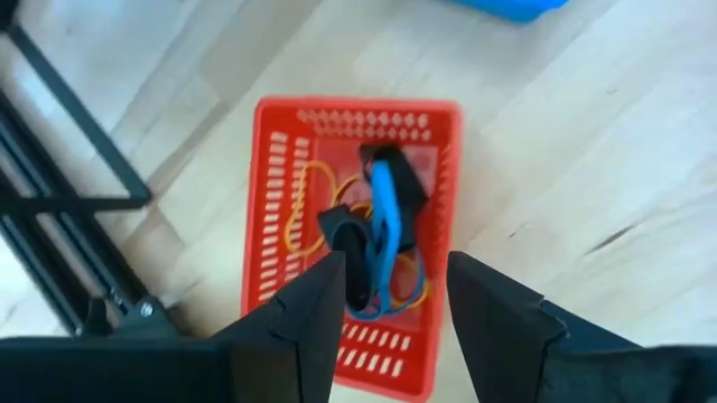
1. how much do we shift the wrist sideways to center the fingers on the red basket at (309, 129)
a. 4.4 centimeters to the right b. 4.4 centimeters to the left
b. 4.4 centimeters to the left
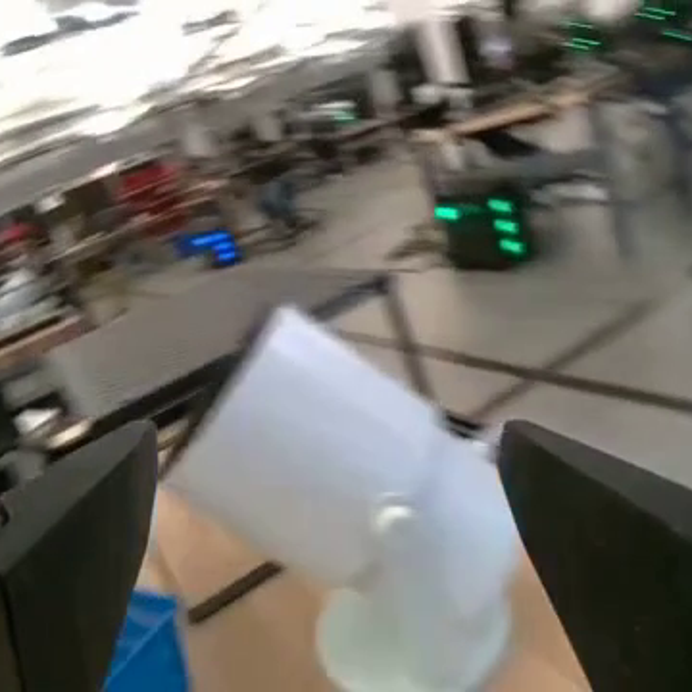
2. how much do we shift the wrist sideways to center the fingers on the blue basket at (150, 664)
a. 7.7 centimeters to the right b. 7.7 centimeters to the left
b. 7.7 centimeters to the left
